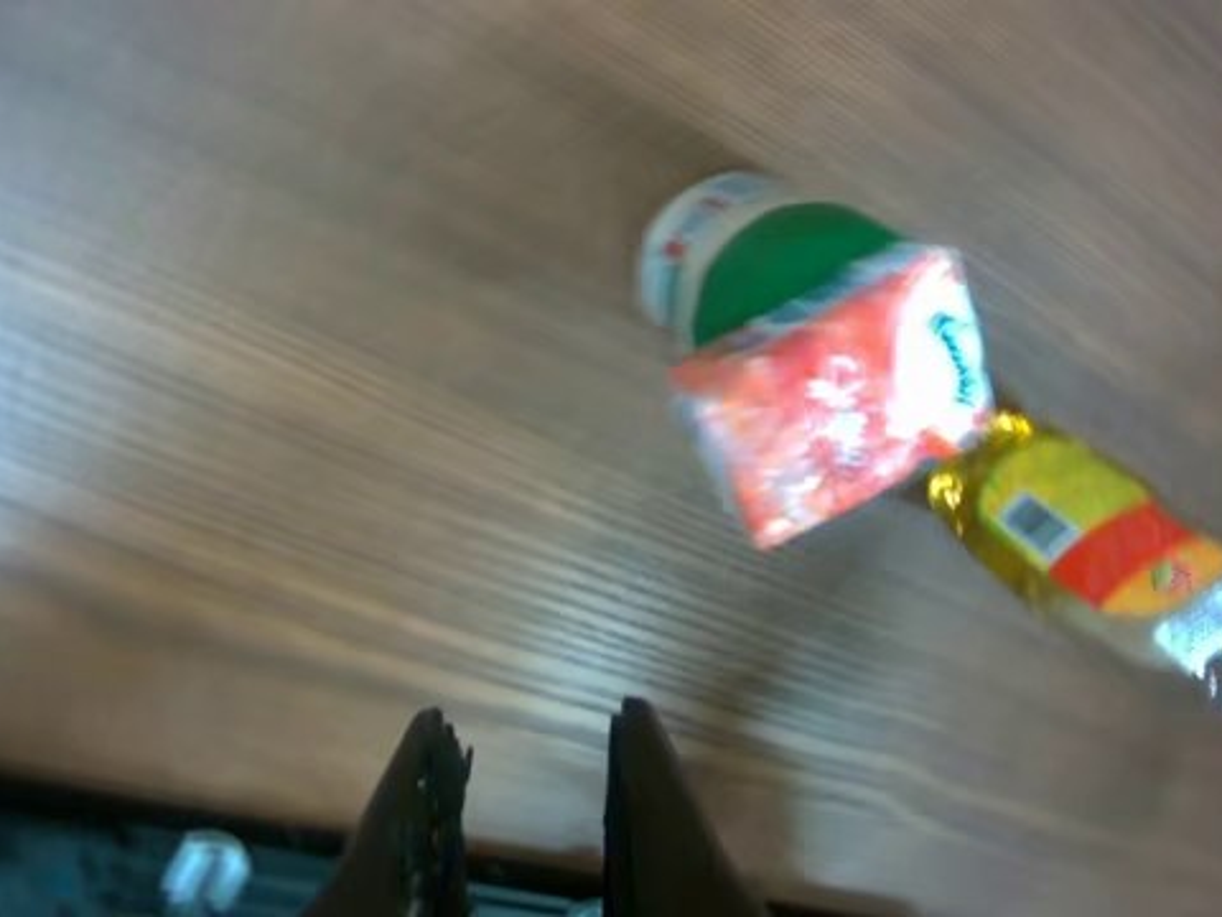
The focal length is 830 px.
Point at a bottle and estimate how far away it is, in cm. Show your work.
Position in the image: (1116, 571)
Opposite edges: (1122, 658), (1206, 536)
Size in the image = √((1206 - 1122)² + (658 - 536)²) = 148 px
Physical size ≈ 5.1 cm
Depth = focal length · physical size / size in the image = 830 · 5.1 / 148 = 28.6 cm
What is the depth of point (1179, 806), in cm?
53.2
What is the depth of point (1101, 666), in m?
0.45
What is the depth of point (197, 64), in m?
0.24
